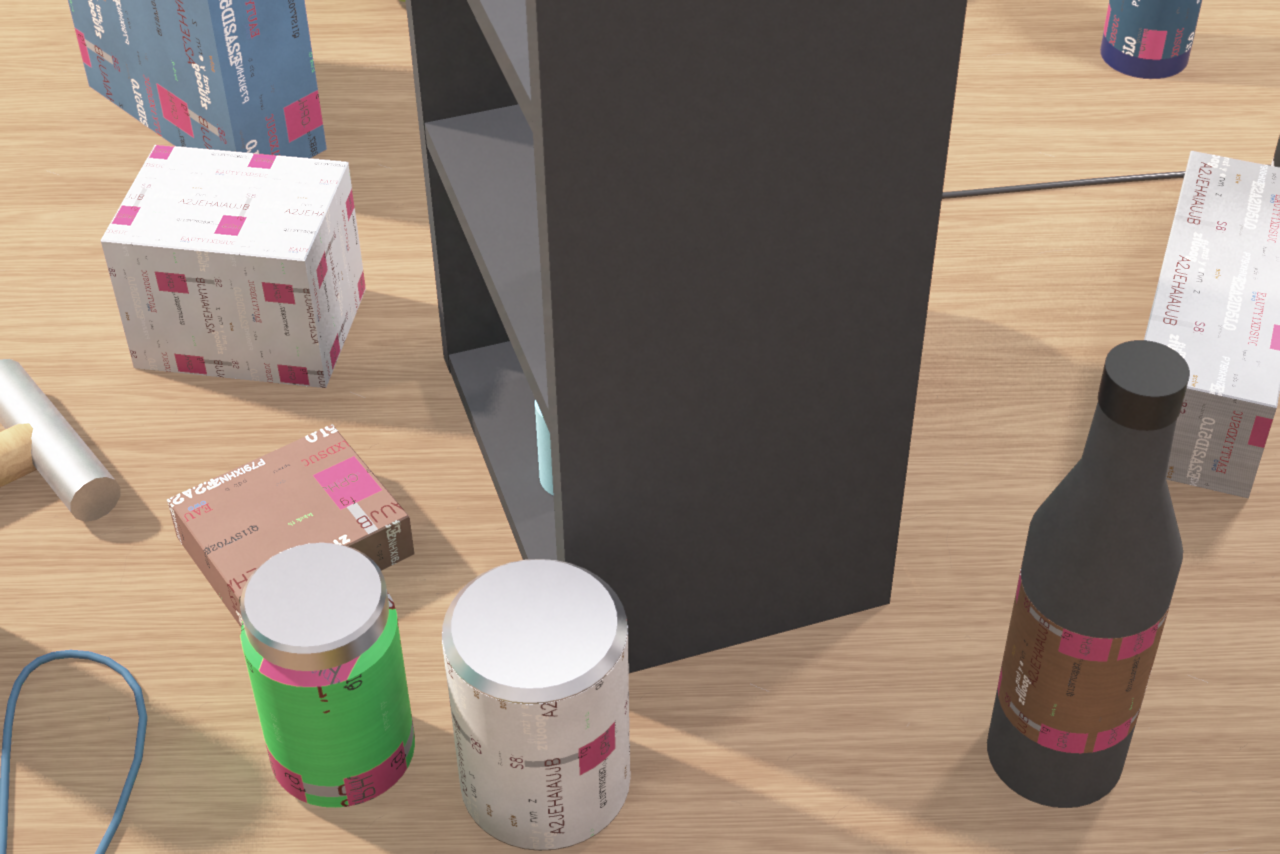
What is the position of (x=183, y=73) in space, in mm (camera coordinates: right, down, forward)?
(-265, -206, 1118)

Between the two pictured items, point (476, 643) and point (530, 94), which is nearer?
point (530, 94)

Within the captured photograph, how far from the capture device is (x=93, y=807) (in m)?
0.834

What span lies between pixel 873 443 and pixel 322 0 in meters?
0.635

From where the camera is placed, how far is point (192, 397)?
3.343ft

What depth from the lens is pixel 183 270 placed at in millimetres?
979

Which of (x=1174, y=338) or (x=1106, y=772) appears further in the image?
(x=1174, y=338)

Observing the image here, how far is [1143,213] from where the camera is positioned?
1125mm

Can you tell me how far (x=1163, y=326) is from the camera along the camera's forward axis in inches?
37.67

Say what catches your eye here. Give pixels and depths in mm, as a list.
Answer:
- box (237, 265): 970 mm

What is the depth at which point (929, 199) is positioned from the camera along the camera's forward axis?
0.743 metres

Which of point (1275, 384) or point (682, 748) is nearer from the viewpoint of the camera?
point (682, 748)

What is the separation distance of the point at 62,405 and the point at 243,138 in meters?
0.202

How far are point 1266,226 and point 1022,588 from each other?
345mm

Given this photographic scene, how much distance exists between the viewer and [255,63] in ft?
3.602

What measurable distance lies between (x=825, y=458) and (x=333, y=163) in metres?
0.344

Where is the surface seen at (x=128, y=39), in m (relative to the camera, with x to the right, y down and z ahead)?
(-0.305, -0.231, 1.147)

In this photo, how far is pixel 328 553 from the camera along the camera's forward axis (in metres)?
0.792
